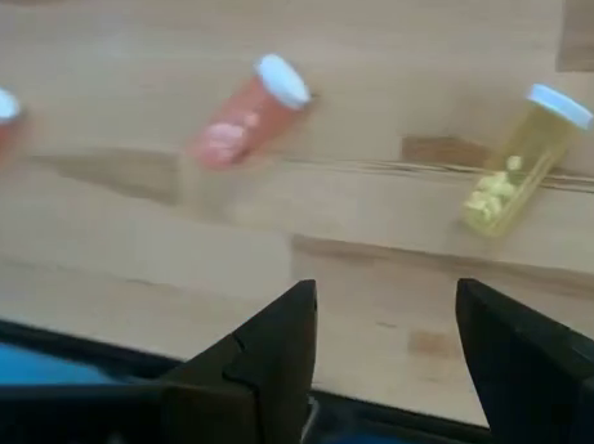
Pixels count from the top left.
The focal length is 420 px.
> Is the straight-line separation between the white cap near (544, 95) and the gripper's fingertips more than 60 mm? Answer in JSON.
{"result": true}
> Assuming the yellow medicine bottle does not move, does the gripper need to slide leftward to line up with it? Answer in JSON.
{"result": false}
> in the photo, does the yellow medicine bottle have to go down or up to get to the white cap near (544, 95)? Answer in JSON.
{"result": "up"}
